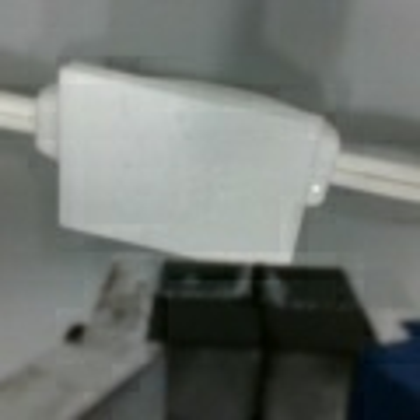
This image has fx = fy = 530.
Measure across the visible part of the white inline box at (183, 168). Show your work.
Actual size ≈ 5.6 cm
Opposite edges: (35, 144), (322, 191)
Size in the image = √((322 − 35)² + (191 − 144)²) = 291 px
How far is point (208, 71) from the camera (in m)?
0.107
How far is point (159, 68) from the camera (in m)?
0.106
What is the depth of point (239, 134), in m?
0.087
